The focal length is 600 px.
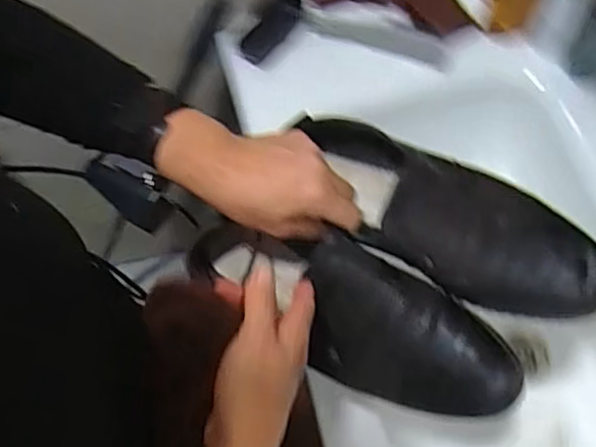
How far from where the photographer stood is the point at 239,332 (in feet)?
1.215

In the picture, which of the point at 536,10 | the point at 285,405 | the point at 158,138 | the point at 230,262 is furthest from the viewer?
the point at 536,10

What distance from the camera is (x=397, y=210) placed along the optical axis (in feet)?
1.443

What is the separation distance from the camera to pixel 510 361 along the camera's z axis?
1.504 feet

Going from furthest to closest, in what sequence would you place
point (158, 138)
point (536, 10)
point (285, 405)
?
point (536, 10) > point (158, 138) > point (285, 405)

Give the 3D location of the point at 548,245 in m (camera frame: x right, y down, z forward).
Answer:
(0.188, 0.016, 0.454)

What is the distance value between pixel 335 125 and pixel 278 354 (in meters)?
0.215

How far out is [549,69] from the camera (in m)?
0.739

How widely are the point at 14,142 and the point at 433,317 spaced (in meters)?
0.347

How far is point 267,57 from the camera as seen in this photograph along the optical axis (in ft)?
2.520

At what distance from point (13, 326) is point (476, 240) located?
0.361 meters

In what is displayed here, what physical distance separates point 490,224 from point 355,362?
153mm

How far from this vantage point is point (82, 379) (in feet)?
1.549

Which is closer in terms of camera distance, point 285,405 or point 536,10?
point 285,405

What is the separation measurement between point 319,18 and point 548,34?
280mm

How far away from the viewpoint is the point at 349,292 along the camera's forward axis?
466 mm

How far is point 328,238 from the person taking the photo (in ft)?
1.568

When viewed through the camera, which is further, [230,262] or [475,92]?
[475,92]

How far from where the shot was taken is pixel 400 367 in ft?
1.559

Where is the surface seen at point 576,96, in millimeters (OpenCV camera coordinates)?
(334, -153, 726)

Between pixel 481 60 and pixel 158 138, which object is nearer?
pixel 158 138

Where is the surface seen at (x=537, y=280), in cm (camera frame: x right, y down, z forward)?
(17.6, 4.2, 44.6)

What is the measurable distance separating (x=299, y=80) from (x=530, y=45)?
0.291m
